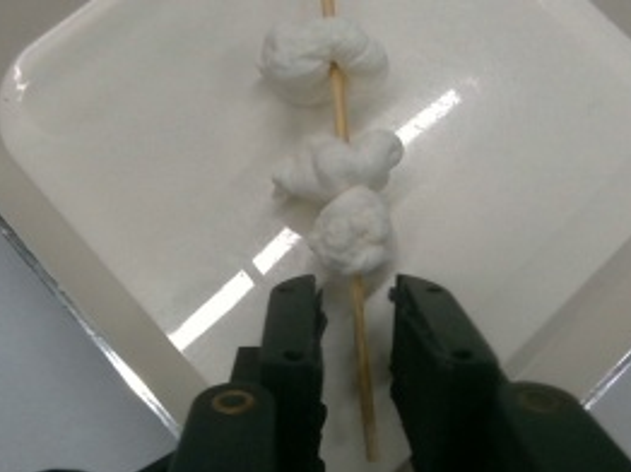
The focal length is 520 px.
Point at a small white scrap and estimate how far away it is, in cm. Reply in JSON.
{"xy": [302, 46], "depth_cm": 11.7}
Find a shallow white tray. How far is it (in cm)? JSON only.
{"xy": [596, 119], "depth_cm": 12.8}
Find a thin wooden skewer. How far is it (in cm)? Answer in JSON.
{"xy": [338, 80], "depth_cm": 12.3}
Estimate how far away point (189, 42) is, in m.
0.127
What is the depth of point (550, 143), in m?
0.127
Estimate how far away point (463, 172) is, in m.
0.125
